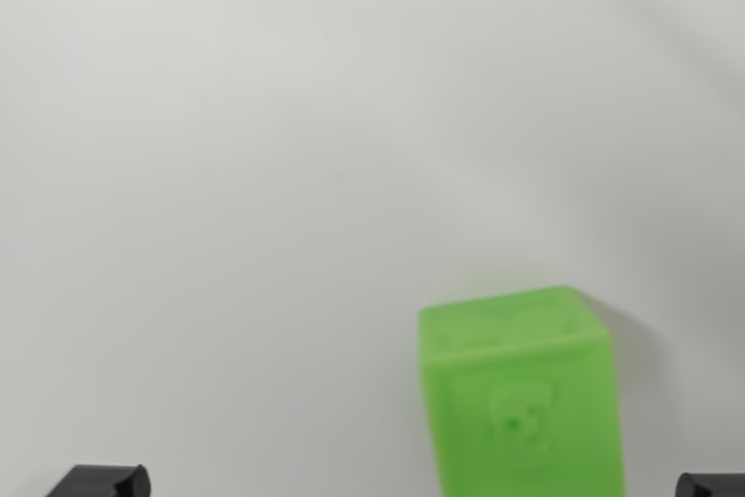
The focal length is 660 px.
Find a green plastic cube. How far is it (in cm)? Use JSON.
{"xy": [518, 370], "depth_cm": 18.1}
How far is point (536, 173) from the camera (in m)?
0.22
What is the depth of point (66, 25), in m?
0.20
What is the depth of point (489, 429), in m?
0.19
